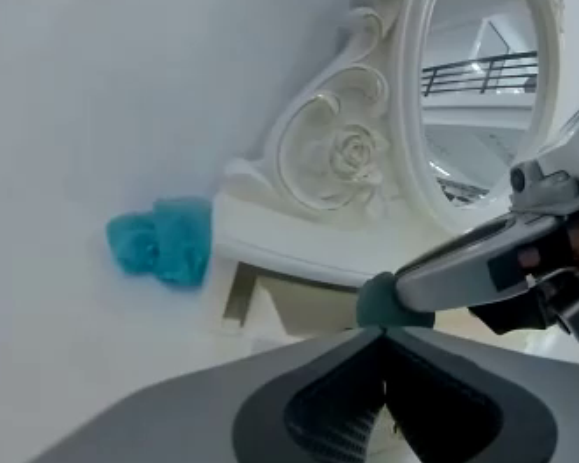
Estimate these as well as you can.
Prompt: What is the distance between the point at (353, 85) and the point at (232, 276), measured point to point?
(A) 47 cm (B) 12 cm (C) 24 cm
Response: C

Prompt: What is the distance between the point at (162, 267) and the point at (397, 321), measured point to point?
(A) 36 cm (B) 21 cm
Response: B

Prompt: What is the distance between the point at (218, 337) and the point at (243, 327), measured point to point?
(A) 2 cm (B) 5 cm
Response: A

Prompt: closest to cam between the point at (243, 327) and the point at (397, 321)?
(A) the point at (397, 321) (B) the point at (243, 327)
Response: A

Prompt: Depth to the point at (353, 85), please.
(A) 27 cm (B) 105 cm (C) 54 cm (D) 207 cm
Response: A

